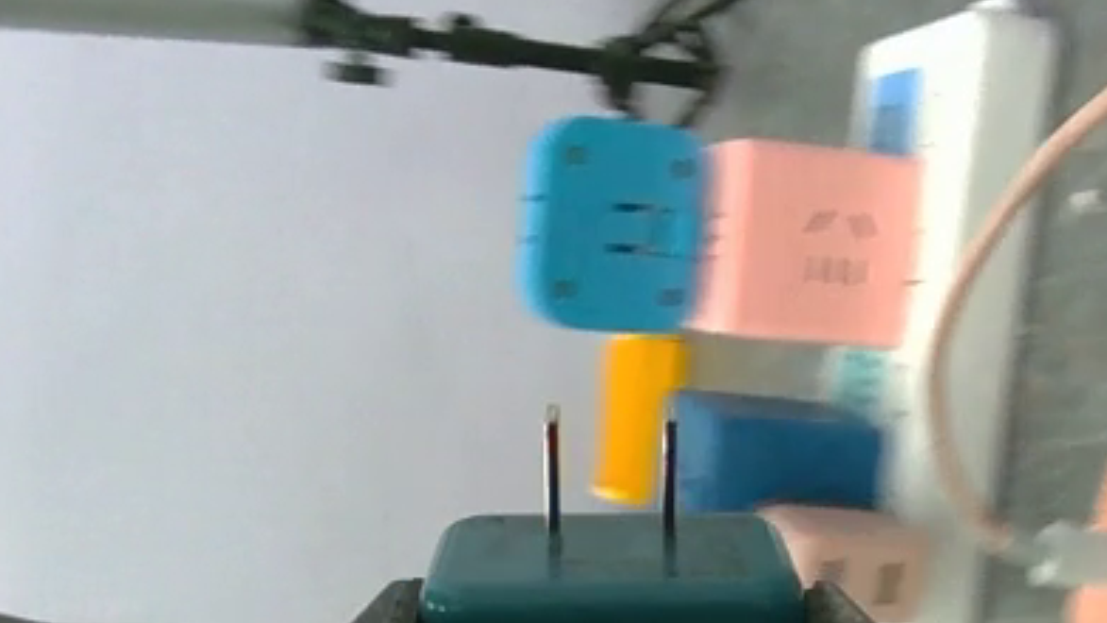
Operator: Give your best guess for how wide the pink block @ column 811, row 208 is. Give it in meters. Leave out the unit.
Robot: 0.064
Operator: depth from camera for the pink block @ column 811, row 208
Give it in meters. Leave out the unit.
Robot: 0.368
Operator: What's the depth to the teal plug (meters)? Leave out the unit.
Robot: 0.124
